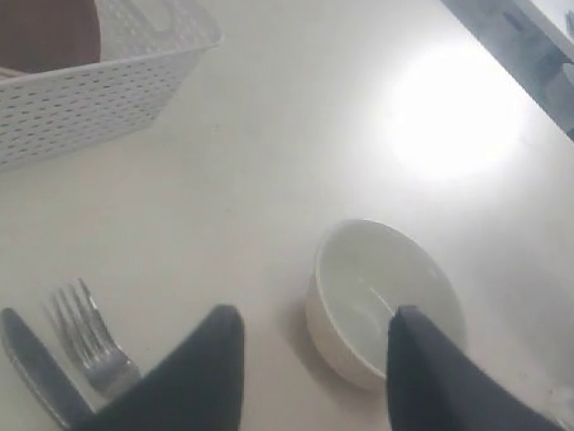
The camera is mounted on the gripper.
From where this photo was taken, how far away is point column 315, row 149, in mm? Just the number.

574

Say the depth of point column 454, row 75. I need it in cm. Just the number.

83.7

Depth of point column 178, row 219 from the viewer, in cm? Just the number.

44.4

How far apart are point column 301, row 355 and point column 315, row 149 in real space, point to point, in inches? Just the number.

8.5

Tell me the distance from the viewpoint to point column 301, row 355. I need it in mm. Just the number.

425

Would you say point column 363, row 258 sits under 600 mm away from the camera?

yes

